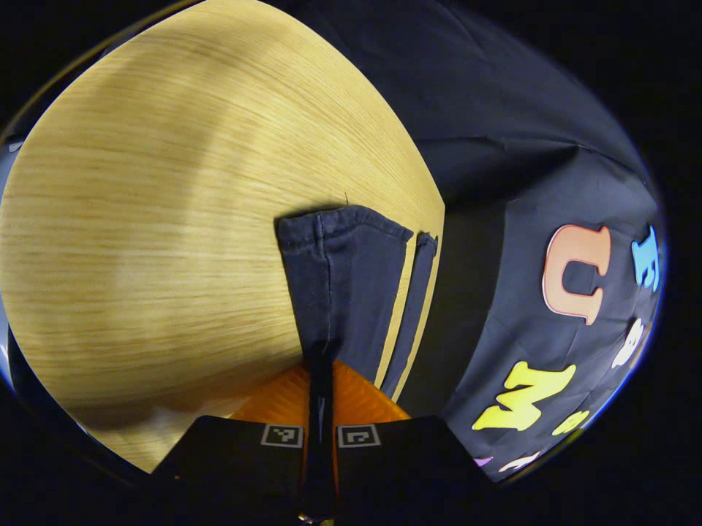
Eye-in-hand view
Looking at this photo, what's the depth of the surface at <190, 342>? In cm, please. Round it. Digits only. 6
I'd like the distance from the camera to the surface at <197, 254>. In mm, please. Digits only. 63
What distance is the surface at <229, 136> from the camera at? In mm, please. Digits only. 61
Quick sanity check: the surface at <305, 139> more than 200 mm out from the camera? no
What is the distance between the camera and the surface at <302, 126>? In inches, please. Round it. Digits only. 3
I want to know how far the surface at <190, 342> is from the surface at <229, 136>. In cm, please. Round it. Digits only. 8
